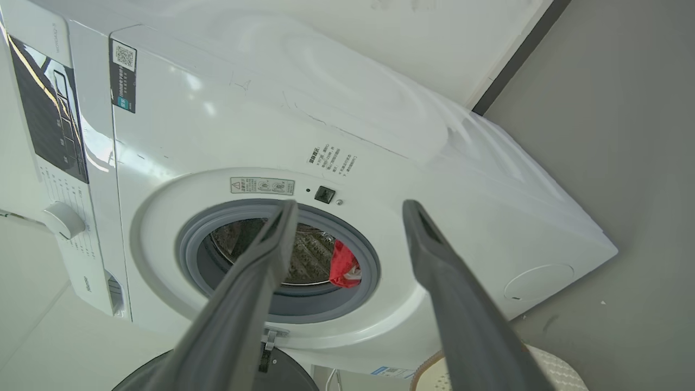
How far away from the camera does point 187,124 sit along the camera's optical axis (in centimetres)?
27.6

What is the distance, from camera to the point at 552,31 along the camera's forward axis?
28.10 inches

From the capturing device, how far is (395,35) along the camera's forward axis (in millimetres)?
759

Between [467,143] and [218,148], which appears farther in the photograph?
[467,143]

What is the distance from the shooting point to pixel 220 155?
0.974 feet

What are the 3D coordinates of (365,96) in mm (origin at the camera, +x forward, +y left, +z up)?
(406, -31, 144)

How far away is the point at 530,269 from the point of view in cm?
42.0

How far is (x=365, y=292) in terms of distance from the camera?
49.5cm

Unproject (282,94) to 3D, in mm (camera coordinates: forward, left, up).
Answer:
(276, 65, 101)

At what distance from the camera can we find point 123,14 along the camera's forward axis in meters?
0.257

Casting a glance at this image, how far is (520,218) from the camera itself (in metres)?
0.353

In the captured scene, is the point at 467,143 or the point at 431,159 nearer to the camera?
the point at 431,159

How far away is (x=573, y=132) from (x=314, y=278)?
26.96 inches

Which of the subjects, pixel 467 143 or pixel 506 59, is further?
pixel 506 59

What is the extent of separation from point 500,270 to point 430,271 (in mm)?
412

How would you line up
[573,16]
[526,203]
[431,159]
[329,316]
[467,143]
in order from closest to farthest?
1. [431,159]
2. [526,203]
3. [467,143]
4. [329,316]
5. [573,16]

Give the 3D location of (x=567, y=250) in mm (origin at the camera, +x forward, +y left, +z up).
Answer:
(393, -337, -89)

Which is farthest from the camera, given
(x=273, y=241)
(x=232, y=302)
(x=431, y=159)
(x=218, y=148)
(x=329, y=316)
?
(x=329, y=316)

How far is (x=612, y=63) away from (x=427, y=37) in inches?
17.13

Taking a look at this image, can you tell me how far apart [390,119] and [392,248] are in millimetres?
197

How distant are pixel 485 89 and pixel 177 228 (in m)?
0.908

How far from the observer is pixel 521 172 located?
1.602 feet
